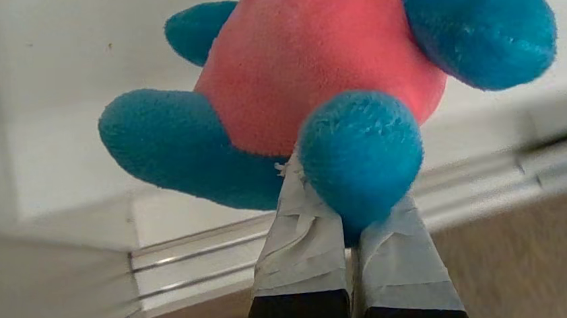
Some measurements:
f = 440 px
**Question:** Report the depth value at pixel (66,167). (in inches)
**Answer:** 10.5

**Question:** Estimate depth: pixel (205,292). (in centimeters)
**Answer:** 69.2

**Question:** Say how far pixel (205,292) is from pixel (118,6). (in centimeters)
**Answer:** 50.4

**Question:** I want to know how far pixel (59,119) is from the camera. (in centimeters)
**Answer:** 27.3

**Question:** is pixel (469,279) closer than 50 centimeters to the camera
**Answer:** no

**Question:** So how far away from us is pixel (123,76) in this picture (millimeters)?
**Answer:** 286

